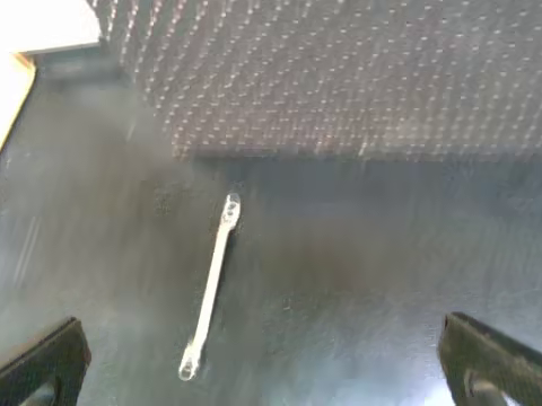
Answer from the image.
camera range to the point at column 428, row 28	0.293 m
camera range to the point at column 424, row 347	0.340 m
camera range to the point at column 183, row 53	0.366 m
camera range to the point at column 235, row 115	0.424 m
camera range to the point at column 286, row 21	0.315 m
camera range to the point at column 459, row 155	0.398 m
